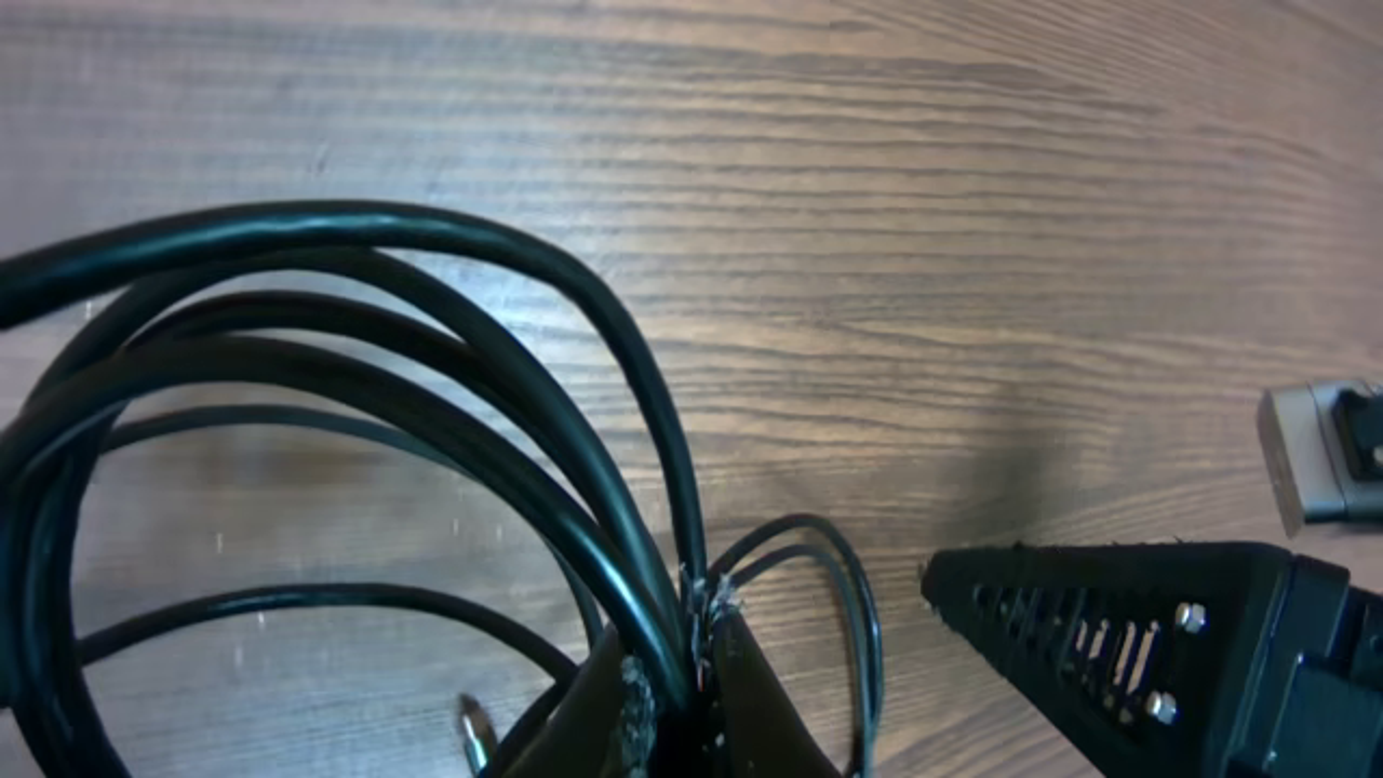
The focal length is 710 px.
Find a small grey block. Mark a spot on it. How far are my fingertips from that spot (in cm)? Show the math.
Where the fingertips would meet: at (686, 638), depth ≈ 9.5 cm
Small grey block: at (1314, 454), depth ≈ 19.0 cm
Ahead = object depth - fingertip depth = 19.0 - 9.5 = 9.5 cm
Right of the fingertips ≈ 17.1 cm
Down from the fingertips ≈ -1.6 cm
Distance = √(ahead² + right² + down²) = √(9.5² + 17.1² + (-1.6)²) = 19.6 cm
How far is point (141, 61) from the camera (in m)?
0.17
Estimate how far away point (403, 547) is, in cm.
20.0
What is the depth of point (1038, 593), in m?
0.18
